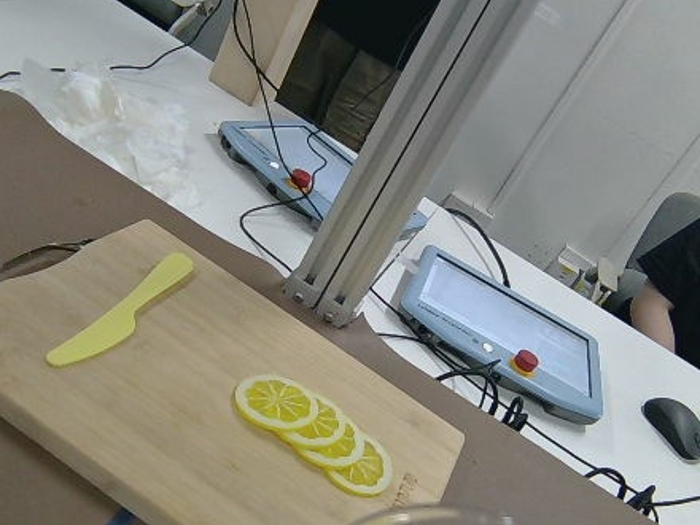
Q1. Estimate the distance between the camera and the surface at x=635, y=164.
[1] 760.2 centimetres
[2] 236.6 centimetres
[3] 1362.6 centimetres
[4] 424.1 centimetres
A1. 2

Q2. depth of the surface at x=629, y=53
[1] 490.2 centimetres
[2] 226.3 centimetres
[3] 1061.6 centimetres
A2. 2

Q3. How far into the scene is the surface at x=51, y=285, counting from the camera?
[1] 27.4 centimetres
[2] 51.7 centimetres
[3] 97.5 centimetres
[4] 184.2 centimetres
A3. 2

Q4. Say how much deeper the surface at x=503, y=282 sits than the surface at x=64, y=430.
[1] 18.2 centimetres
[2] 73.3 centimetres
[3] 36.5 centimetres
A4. 2

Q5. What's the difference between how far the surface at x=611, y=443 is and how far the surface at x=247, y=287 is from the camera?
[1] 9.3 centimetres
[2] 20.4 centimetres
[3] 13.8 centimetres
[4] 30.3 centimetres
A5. 4

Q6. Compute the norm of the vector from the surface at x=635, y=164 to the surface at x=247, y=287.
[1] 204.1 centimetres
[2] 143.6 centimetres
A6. 1

